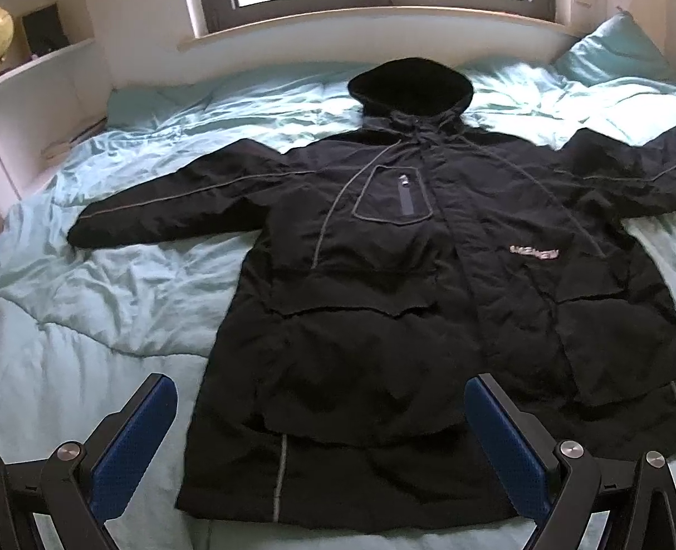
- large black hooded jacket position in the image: (414,286)
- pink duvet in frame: N.
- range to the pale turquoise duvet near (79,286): 15.8 inches.
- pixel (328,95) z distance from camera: 32.0 inches.
